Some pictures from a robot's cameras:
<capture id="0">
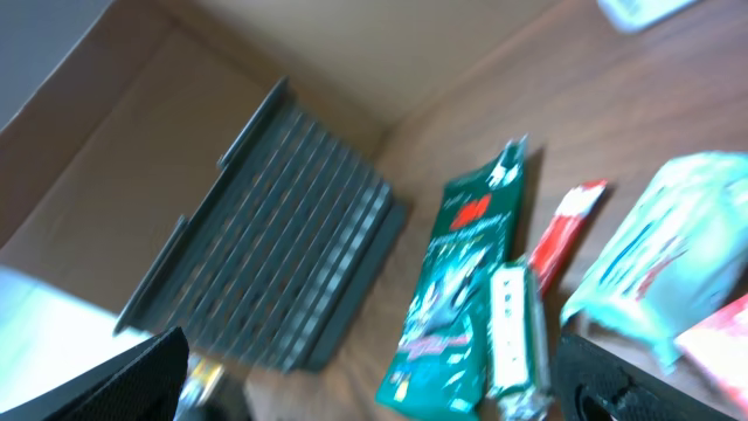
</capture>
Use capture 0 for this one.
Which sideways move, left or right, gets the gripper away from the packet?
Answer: left
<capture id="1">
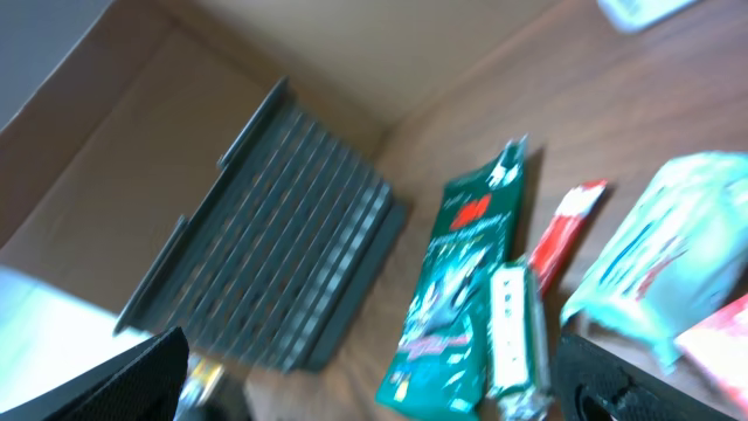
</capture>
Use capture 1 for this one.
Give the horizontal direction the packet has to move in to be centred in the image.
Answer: left
